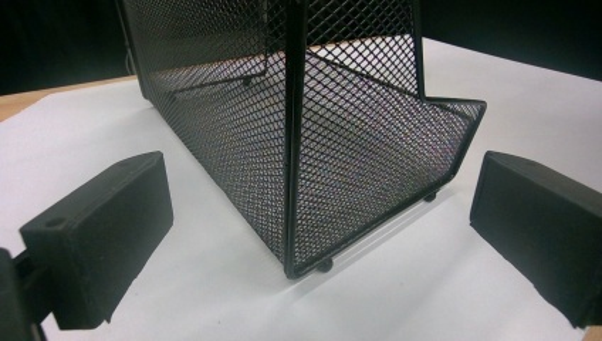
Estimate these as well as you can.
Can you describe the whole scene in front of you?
A black wire mesh holder with small feet stands on a white surface, between the two dark fingers of my gripper. A little light brown surface shows past the edges of the white, and the background is dark.
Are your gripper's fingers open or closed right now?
Open
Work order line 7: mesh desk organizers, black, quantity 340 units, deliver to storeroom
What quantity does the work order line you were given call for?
340 units
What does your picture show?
It shows a black metal mesh holder on a white surface, seen between two gripper fingers.
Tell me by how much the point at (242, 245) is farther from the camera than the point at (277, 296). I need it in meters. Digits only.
0.030
